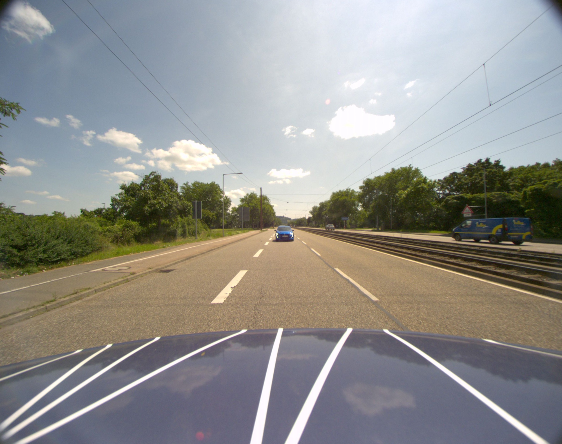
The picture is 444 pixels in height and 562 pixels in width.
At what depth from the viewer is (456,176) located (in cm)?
3582

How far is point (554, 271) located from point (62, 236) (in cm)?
1761

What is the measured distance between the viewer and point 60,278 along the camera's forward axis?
6284mm

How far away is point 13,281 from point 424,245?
20972 mm

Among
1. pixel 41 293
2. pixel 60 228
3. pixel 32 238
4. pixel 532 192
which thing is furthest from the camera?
pixel 532 192

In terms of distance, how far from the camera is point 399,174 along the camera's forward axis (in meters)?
51.5

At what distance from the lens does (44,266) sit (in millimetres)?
6812

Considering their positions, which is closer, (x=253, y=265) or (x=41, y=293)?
(x=41, y=293)

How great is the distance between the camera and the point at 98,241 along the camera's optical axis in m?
9.65

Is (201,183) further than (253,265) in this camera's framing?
Yes

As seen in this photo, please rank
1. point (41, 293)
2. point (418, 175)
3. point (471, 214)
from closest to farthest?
point (41, 293) → point (471, 214) → point (418, 175)

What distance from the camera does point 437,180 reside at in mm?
38919

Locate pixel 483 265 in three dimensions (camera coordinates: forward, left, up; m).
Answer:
(7.83, -7.79, -1.69)

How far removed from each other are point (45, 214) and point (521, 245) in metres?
101

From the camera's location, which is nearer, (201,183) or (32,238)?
(32,238)

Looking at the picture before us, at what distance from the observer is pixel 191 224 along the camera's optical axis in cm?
2378

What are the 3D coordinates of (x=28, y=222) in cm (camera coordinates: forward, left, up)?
(735, 908, -2)

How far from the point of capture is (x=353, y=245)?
49.4 feet

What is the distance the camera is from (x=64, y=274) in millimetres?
6649

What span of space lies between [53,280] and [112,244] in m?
4.91

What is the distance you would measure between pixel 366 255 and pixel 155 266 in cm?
978

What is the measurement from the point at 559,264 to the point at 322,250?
955cm

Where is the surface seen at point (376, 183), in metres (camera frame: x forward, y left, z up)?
(60.94, -28.40, 11.27)
